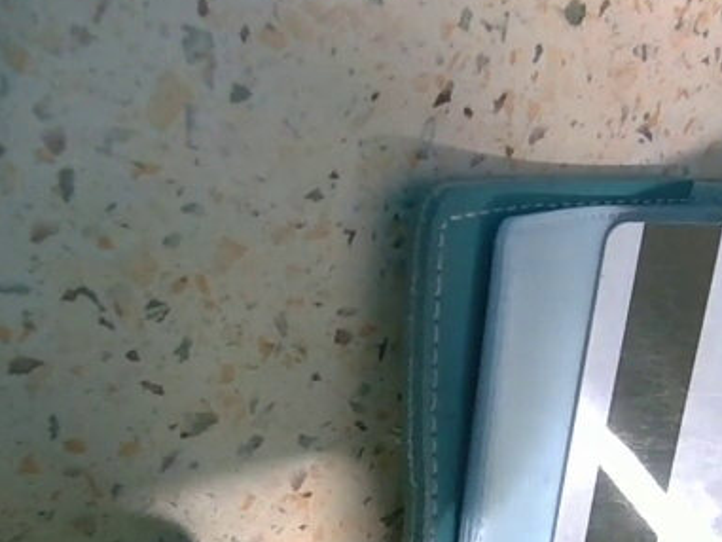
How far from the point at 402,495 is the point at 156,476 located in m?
0.039

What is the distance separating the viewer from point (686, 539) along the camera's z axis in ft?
0.399

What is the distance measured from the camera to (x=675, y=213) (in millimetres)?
104

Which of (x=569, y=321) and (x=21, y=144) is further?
(x=569, y=321)

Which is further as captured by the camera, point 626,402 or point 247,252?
point 626,402

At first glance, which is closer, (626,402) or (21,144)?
(21,144)

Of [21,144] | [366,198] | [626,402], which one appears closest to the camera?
[21,144]

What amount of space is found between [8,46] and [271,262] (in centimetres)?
3.3

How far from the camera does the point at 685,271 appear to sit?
4.14 inches

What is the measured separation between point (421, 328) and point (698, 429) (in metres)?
0.054

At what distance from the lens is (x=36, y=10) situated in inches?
2.58

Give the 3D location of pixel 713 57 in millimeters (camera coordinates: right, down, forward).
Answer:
(55, -33, 114)

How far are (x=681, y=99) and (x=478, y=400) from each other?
0.058 m

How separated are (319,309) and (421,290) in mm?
13

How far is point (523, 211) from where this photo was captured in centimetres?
9.5

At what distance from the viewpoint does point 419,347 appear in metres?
0.094

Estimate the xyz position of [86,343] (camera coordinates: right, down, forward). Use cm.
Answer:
(-2.8, 0.8, 7.6)

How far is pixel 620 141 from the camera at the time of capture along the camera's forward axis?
0.109 meters

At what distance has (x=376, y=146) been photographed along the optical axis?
0.087 meters

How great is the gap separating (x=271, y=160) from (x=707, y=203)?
2.77 inches

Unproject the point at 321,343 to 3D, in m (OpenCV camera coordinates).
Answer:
(-0.005, 0.009, 0.092)

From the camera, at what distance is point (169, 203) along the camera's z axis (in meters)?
0.077

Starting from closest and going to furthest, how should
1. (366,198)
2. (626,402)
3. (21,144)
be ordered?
(21,144), (366,198), (626,402)
